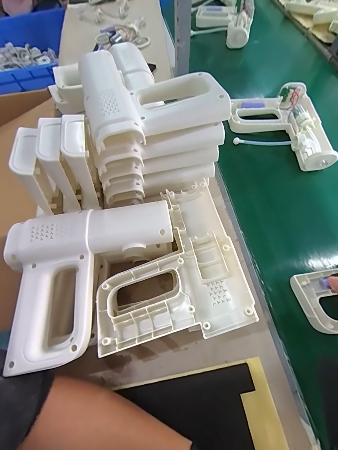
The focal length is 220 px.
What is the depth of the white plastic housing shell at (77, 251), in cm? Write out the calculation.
Opposite edges: (59, 214), (59, 366)
Real size ≈ 18.5 cm
Apparent size = 366 - 214 = 152 px
Distance = focal length * real size / apparent size = 220 * 18.5 / 152 = 26.8 cm
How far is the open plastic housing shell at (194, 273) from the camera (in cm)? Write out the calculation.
Opposite edges: (97, 342), (255, 302)
Real size ≈ 21.9 cm
Apparent size = sqrt((255 - 97)^2 + (342 - 302)^2) = 163 px
Distance = focal length * real size / apparent size = 220 * 21.9 / 163 = 29.6 cm
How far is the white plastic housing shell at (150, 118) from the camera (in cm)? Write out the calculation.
Opposite edges: (84, 103), (231, 104)
Real size ≈ 20.7 cm
Apparent size = sqrt((231 - 84)^2 + (104 - 103)^2) = 147 px
Distance = focal length * real size / apparent size = 220 * 20.7 / 147 = 31.0 cm
